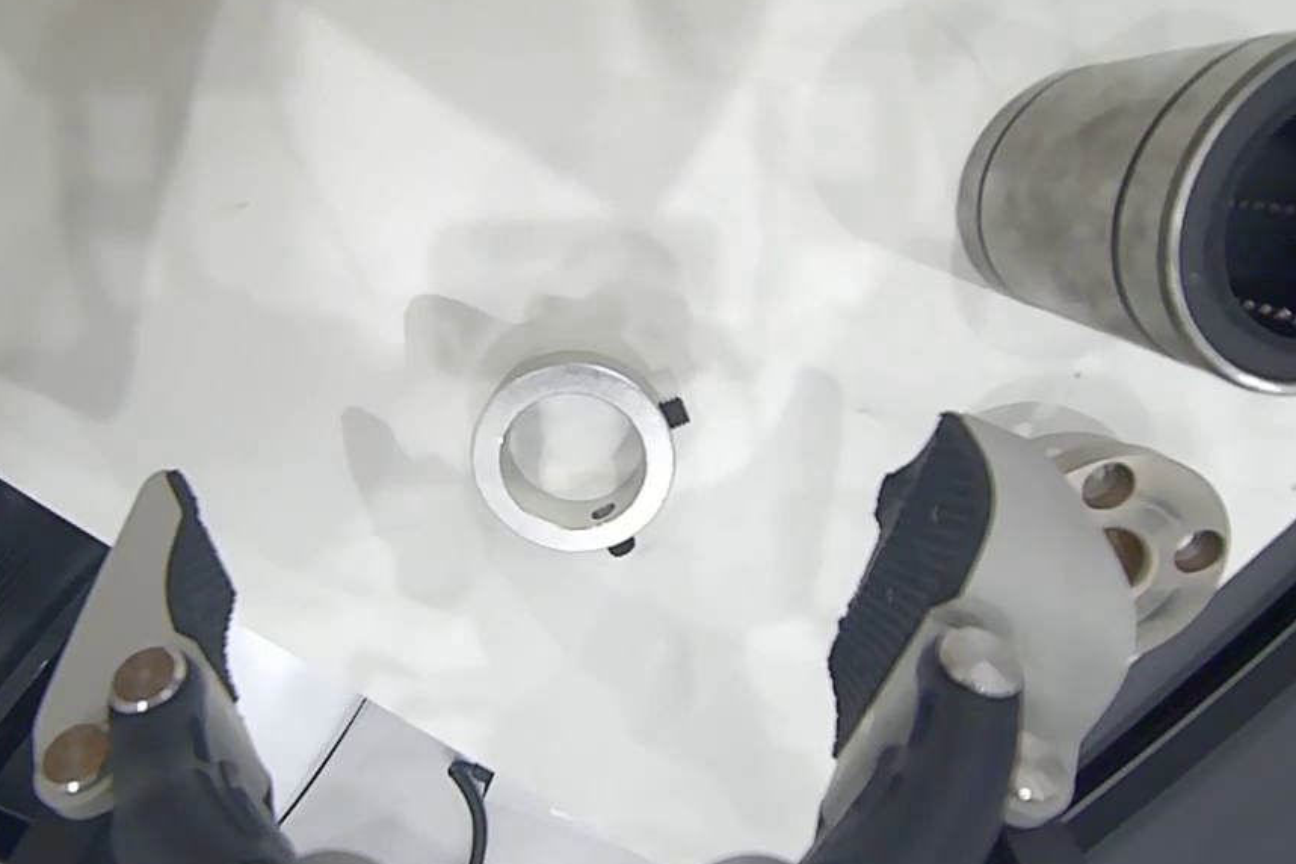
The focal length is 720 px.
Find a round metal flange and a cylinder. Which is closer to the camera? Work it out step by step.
Round metal flange: pixel (606, 521), depth ≈ 18.5 cm
Cylinder: pixel (1278, 212), depth ≈ 11.6 cm
Compare the depths: 11.6 < 18.5
Answer: cylinder
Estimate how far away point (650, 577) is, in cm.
19.9
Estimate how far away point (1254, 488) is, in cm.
17.2
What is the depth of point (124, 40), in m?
0.162
